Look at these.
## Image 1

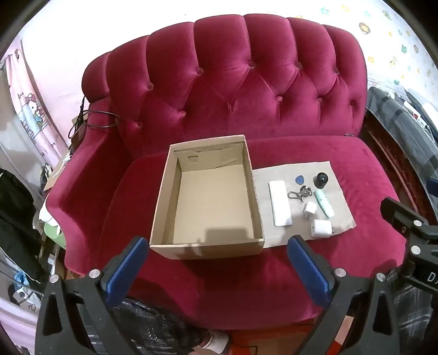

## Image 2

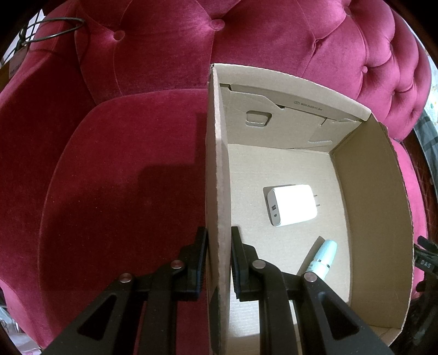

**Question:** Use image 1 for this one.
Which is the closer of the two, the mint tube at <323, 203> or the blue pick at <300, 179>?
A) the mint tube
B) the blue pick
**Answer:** A

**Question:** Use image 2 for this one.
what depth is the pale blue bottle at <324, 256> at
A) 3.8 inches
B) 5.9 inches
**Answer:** B

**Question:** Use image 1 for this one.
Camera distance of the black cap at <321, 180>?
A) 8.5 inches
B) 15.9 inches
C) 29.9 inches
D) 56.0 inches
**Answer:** B

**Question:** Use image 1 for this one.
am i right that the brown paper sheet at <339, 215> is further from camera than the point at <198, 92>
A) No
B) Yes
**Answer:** A

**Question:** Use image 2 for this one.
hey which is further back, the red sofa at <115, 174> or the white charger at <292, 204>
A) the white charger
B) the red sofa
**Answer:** B

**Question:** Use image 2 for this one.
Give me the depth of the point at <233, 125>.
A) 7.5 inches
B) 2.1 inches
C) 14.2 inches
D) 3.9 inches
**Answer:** A

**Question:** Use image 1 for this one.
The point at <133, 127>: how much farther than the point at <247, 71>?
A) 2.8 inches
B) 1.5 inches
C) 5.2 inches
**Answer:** C

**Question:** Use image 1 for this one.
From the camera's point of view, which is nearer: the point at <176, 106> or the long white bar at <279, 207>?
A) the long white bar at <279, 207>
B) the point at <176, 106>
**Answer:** A

